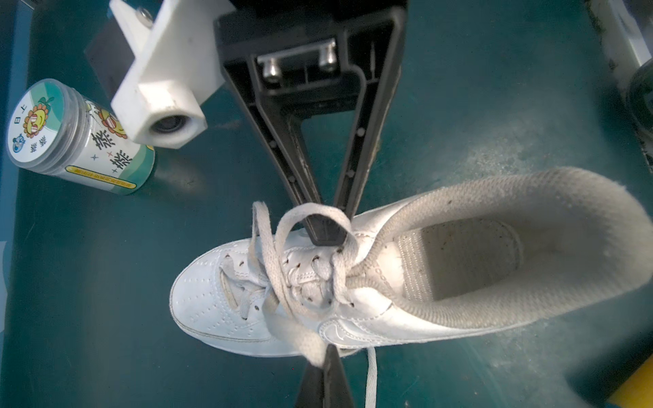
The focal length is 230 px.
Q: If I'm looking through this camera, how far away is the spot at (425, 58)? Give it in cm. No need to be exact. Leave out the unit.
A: 22
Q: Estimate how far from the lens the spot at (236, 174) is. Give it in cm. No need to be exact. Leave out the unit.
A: 25
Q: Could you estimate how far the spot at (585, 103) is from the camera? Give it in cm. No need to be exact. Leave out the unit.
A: 18
